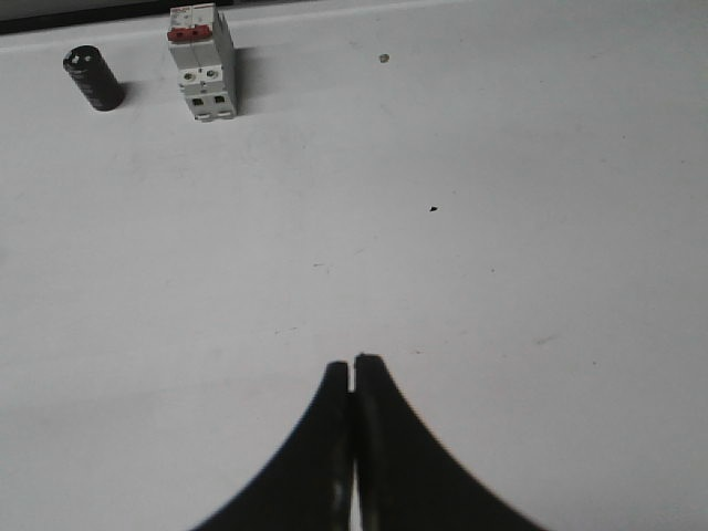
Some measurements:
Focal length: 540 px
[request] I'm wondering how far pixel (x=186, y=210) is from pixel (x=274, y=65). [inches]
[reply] Roughly 6 inches in a straight line.
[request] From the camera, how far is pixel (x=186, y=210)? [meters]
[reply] Somewhere near 0.42 meters.
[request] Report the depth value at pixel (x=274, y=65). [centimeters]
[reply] Somewhere near 49 centimeters.
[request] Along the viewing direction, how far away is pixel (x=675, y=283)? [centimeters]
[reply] Estimated at 37 centimeters.
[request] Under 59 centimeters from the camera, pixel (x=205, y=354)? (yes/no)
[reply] yes
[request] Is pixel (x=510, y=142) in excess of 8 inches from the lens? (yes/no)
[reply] yes
